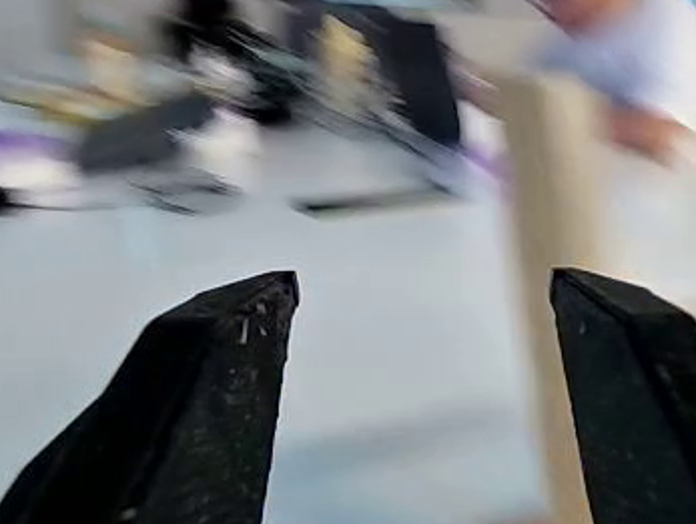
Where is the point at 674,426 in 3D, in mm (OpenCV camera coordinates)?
(32, 16, 57)

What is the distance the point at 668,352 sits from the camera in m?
0.065

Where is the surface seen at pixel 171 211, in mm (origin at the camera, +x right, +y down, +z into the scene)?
(-205, -59, 737)

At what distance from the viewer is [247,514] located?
7.9 centimetres

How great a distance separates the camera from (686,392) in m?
0.060

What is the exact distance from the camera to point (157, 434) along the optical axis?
2.41 inches

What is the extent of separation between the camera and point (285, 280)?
0.098 meters

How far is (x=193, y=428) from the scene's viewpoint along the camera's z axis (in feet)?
0.211

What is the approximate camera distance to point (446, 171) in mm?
856

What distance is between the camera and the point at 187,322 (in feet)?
0.248

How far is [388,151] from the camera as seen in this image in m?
1.035
